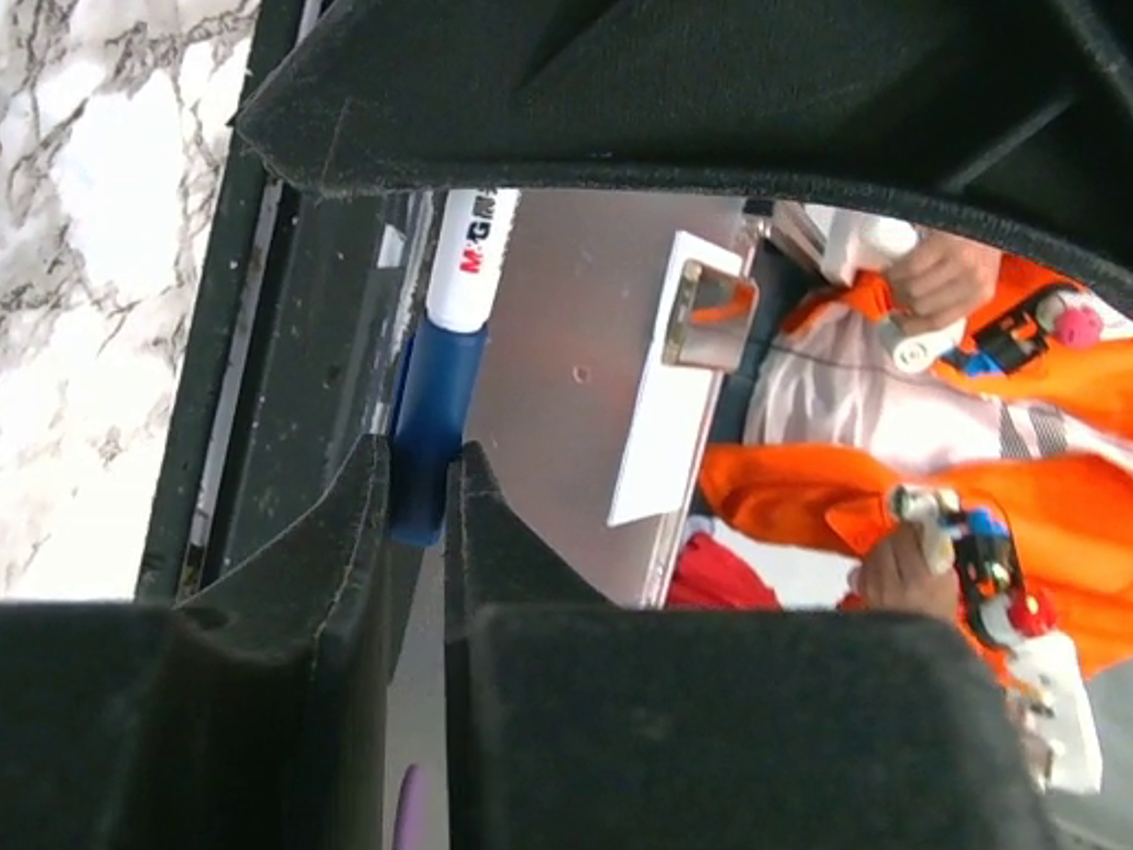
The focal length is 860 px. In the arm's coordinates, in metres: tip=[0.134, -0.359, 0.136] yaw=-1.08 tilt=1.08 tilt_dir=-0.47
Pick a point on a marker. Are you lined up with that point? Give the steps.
Marker: pixel (441, 364)
Spot straight below the gripper: (34, 336)
Gap right in the image ≈ -0.008 m (as if seen from straight overhead; perspective puts the point's pixel right of the landing spot)
Gap up in the image ≈ 0.021 m (as if seen from straight overhead; perspective puts the point's pixel below the landing spot)
Image right, in the arm's axes = (cos(yaw), sin(yaw)) = (cos(-1.08), sin(-1.08)) = (0.471, -0.882)
Image up, in the arm's axes = (-sin(yaw), cos(yaw)) = (0.882, 0.471)
Move = gap right × image right + gap up × image up = -0.008 × (0.471, -0.882) + 0.021 × (0.882, 0.471) = (0.015, 0.017) m
Goal = tip + move = (0.134, -0.359) + (0.015, 0.017) = (0.149, -0.342) m
Length of the move = √(0.015² + 0.017²) = 0.023 m
Lined up (within 0.02 m)? 0.023 ≥ 0.02, so no
